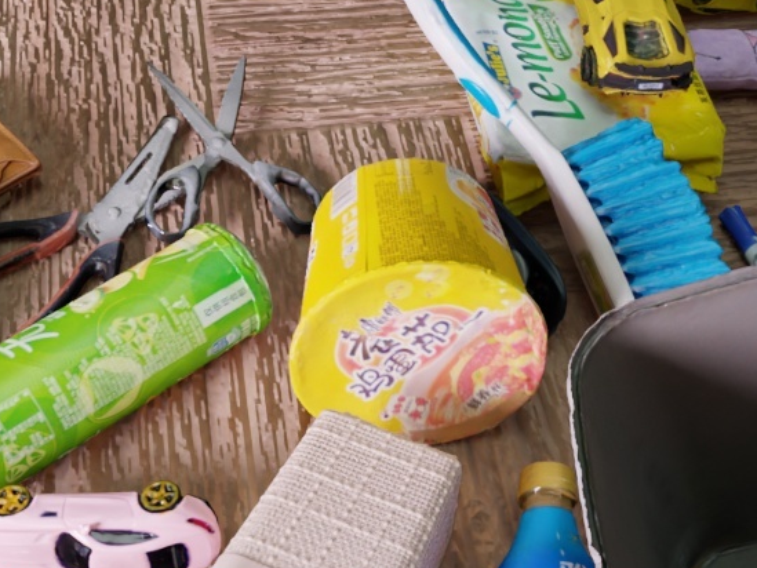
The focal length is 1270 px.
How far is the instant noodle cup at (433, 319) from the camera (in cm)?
70.0
